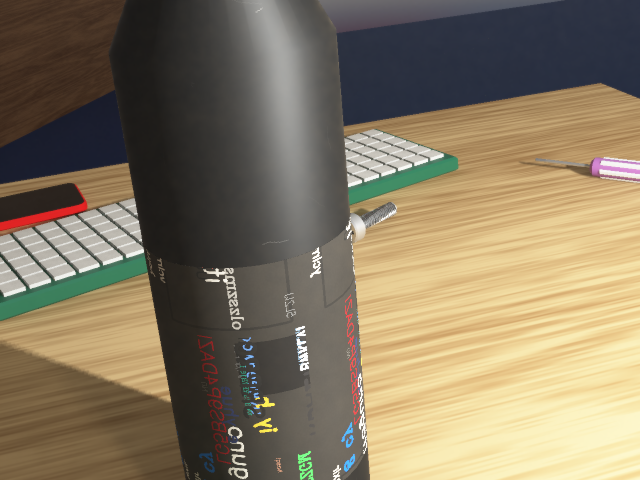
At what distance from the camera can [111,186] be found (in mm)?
893

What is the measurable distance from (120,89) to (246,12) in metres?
0.06

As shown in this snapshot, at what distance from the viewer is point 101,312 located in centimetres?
65.1

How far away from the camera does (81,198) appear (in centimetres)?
84.5

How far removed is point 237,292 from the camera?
13.60 inches

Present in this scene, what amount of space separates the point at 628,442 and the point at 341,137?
0.24m

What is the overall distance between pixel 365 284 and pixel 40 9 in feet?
11.65

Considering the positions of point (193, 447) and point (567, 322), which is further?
point (567, 322)

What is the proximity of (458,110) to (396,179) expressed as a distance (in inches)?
9.83

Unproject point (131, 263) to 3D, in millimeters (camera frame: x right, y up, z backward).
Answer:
(-145, -18, -693)

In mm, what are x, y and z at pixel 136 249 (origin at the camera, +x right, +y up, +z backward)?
(-144, -7, -706)

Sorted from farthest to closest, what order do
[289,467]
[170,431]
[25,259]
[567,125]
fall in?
[567,125]
[25,259]
[170,431]
[289,467]

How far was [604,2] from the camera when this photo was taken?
5.33 m

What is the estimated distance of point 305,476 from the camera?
1.266ft

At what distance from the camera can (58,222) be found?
77.3 centimetres

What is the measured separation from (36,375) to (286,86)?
1.118 ft

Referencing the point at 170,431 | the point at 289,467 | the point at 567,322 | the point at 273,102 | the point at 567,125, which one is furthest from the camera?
the point at 567,125

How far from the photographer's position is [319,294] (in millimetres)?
359

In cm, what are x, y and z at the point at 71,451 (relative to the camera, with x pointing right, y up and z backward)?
(-13.9, -11.8, -50.3)

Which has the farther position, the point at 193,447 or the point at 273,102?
the point at 193,447

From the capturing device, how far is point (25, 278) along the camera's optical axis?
674 millimetres

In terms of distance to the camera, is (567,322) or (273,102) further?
(567,322)

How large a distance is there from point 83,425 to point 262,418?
19.5 centimetres
